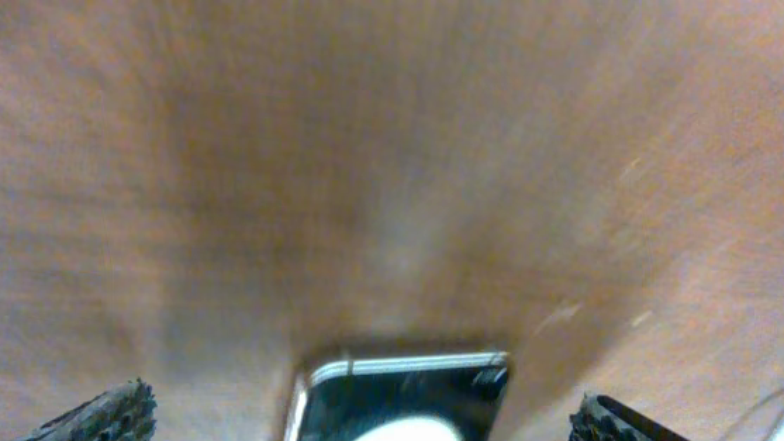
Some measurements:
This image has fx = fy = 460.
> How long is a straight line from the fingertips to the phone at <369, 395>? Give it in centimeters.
~2.8 centimeters
